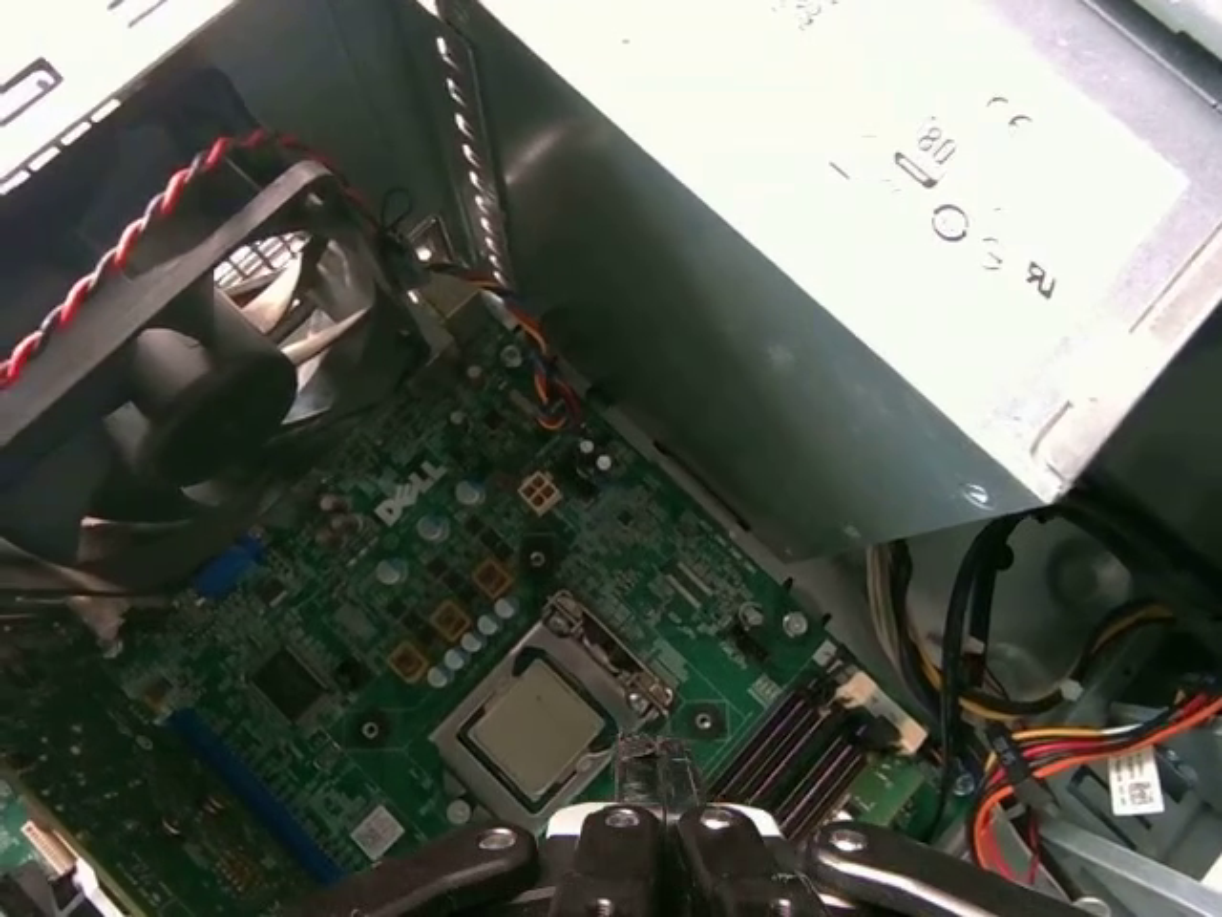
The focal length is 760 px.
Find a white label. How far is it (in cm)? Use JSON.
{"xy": [1135, 782], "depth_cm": 21.0}
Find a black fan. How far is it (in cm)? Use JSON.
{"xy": [205, 367], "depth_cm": 14.3}
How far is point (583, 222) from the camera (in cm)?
16.9
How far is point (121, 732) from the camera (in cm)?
20.5
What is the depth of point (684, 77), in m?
0.13
